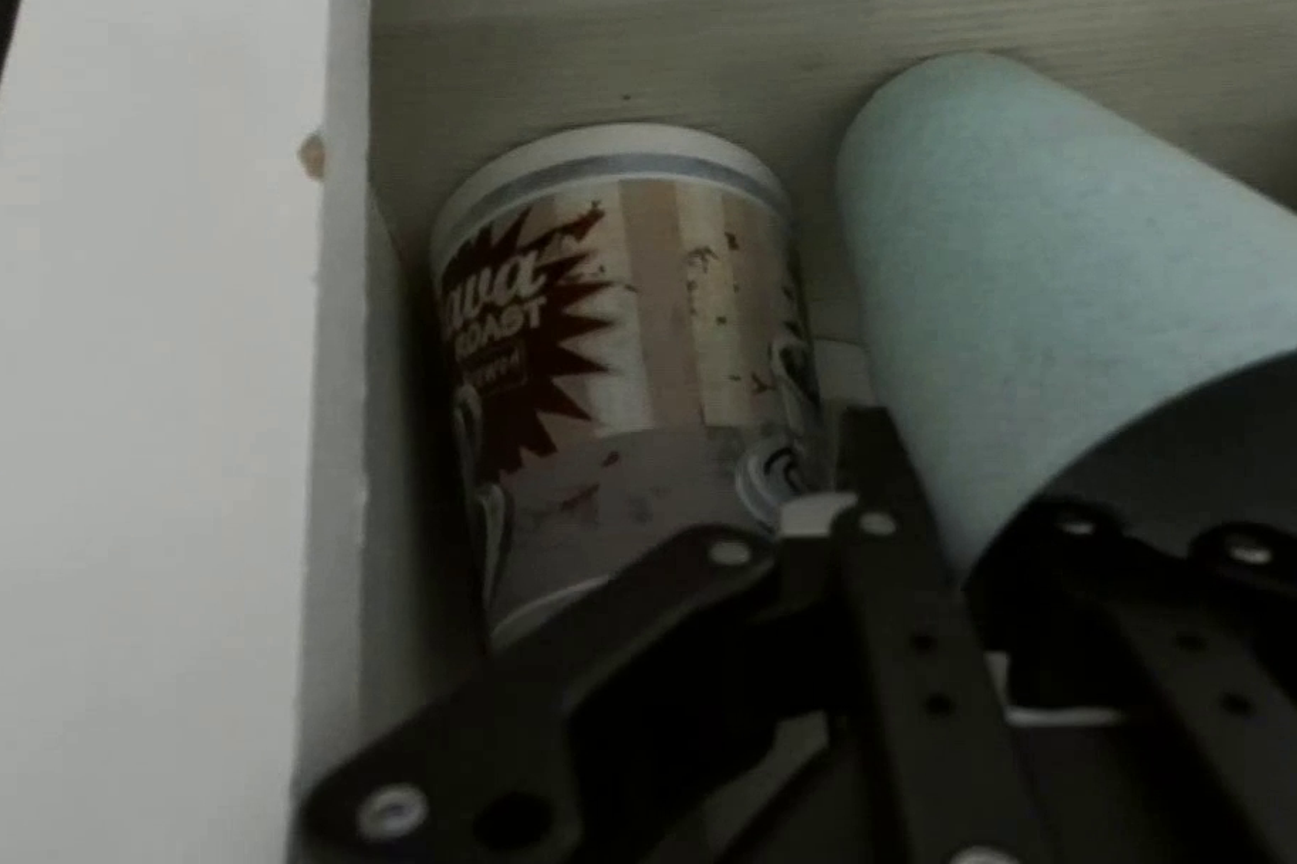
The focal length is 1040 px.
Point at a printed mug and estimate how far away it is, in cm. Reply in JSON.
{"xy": [610, 294], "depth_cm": 20.9}
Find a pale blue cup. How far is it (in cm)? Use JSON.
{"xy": [1091, 266], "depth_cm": 13.8}
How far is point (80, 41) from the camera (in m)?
0.133
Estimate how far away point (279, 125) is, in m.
0.128
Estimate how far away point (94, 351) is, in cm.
11.1
